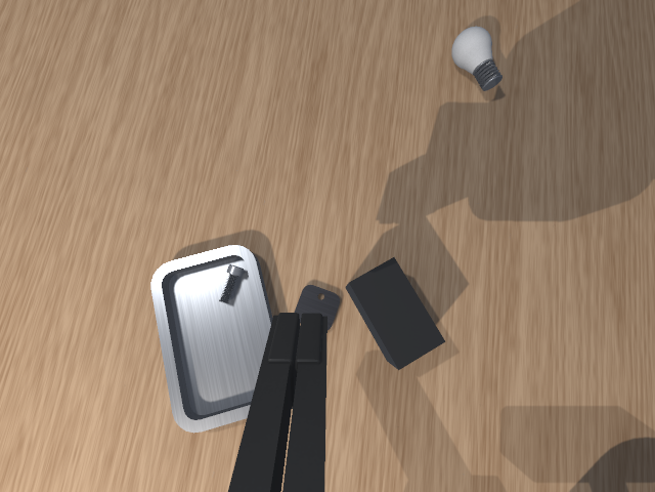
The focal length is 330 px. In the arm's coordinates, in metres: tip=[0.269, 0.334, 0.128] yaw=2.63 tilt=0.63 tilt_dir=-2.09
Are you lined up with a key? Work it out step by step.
Key: pixel (317, 304)
Where the gripper would land if it went straight down: (309, 327)
Offset right in the image ≈ 0.004 m
Offset up in the image ≈ 0.014 m
Image right, in the arm's axes = (cos(yaw), sin(yaw)) = (cos(2.63), sin(2.63)) = (-0.872, 0.490)
Image up, in the arm's axes = (-sin(yaw), cos(yaw)) = (-0.490, -0.872)
Move = offset right * image right + offset up * image up = 0.004 * (-0.872, 0.490) + 0.014 * (-0.490, -0.872) = (-0.010, -0.010) m
Goal = tip + move = (0.269, 0.334) + (-0.010, -0.010) = (0.259, 0.324) m
Distance to move = sqrt((-0.010)^2 + (-0.010)^2) = 0.014 m
Lined up (within 0.02 m)? 0.014 < 0.02, so yes
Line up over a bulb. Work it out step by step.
Bulb: pixel (476, 56)
Where the gripper would land if it went straight down: (309, 327)
Offset right in the image ≈ 0.105 m
Offset up in the image ≈ 0.175 m
Image right, in the arm's axes = (cos(yaw), sin(yaw)) = (cos(2.63), sin(2.63)) = (-0.872, 0.490)
Image up, in the arm's axes = (-sin(yaw), cos(yaw)) = (-0.490, -0.872)
Move = offset right * image right + offset up * image up = 0.105 * (-0.872, 0.490) + 0.175 * (-0.490, -0.872) = (-0.177, -0.101) m
Goal = tip + move = (0.269, 0.334) + (-0.177, -0.101) = (0.092, 0.233) m
Distance to move = sqrt((-0.177)^2 + (-0.101)^2) = 0.204 m
Lined up to begin with (within 0.02 m)? 0.204 >= 0.02, so no
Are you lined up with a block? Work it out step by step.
Block: pixel (394, 314)
Where the gripper would land if it went straight down: (309, 327)
Offset right in the image ≈ 0.044 m
Offset up in the image ≈ 0.009 m
Image right, in the arm's axes = (cos(yaw), sin(yaw)) = (cos(2.63), sin(2.63)) = (-0.872, 0.490)
Image up, in the arm's axes = (-sin(yaw), cos(yaw)) = (-0.490, -0.872)
Move = offset right * image right + offset up * image up = 0.044 * (-0.872, 0.490) + 0.009 * (-0.490, -0.872) = (-0.043, 0.014) m
Goal = tip + move = (0.269, 0.334) + (-0.043, 0.014) = (0.226, 0.348) m
Distance to move = sqrt((-0.043)^2 + 0.014^2) = 0.045 m
Lined up (within 0.02 m)? 0.045 >= 0.02, so no
